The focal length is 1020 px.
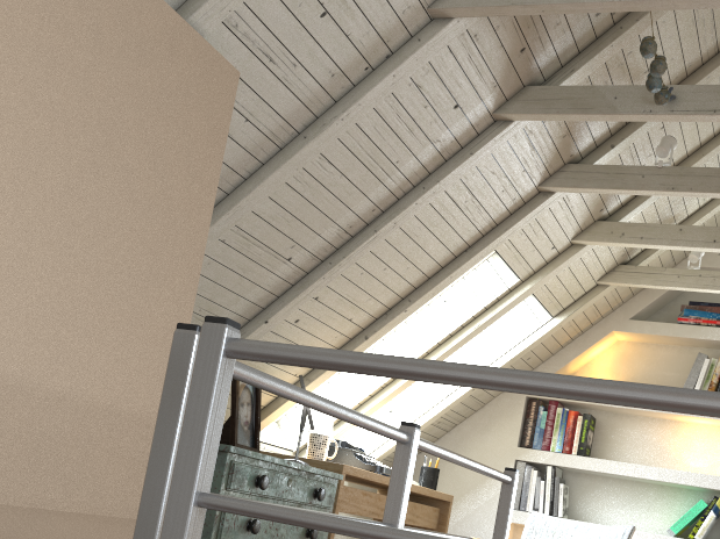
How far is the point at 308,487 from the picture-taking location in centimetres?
330

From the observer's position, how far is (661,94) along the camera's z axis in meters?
2.75

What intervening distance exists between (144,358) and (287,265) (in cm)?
117

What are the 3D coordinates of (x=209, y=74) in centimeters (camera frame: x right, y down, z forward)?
(-31, -40, 222)

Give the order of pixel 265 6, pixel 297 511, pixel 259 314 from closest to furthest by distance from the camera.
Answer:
1. pixel 297 511
2. pixel 265 6
3. pixel 259 314

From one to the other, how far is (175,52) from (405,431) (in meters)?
0.88

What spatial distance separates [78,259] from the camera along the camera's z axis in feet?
6.11

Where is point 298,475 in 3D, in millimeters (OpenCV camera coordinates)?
(-199, 664, 3247)

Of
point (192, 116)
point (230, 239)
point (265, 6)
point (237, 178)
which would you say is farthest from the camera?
point (230, 239)

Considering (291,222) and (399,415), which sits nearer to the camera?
(291,222)

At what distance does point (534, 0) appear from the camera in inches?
98.6

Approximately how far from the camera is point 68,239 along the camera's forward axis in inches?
72.2

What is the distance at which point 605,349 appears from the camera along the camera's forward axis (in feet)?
17.6

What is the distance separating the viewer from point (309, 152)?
2733mm

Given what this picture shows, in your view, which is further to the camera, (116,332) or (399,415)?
(399,415)

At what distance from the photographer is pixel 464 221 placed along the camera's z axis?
358 centimetres

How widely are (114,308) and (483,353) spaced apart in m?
3.12

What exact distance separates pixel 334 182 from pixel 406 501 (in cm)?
131

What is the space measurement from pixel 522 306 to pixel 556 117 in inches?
74.8

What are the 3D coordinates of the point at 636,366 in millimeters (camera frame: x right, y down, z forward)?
(1425, 501, 5272)

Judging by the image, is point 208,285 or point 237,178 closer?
point 237,178

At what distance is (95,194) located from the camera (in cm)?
190

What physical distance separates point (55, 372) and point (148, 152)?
48 centimetres
